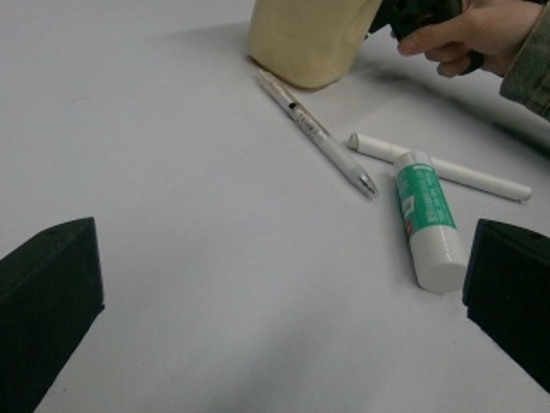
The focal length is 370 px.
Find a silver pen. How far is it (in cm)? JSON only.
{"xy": [336, 152], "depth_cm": 25.2}
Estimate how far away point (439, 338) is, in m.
0.179
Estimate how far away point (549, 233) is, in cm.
26.7
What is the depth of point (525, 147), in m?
0.361
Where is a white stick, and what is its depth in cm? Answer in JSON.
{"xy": [363, 143], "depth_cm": 26.9}
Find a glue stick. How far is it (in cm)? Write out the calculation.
Location: (437, 252)
Edges: (406, 227), (451, 216)
Apparent span = √((451 - 406)² + (227 - 216)²) = 46 px
Actual span ≈ 2.4 cm
Depth = focal length · actual span / apparent span = 370 · 2.4 / 46 = 19.3 cm
